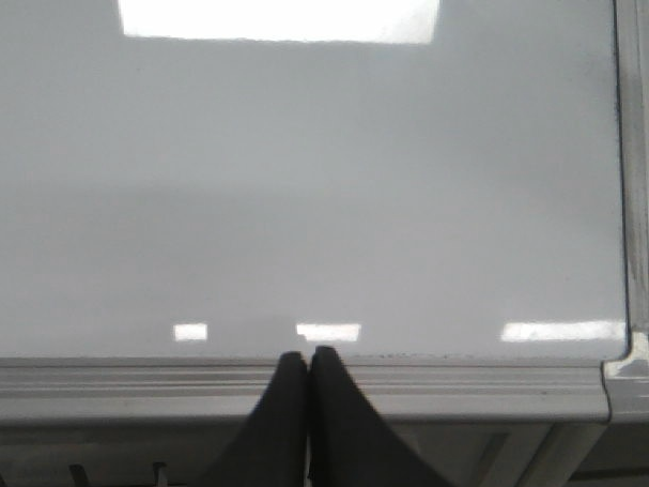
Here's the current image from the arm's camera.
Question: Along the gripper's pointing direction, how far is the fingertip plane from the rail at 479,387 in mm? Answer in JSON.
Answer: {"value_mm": 57}

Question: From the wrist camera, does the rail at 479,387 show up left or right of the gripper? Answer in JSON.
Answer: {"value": "right"}

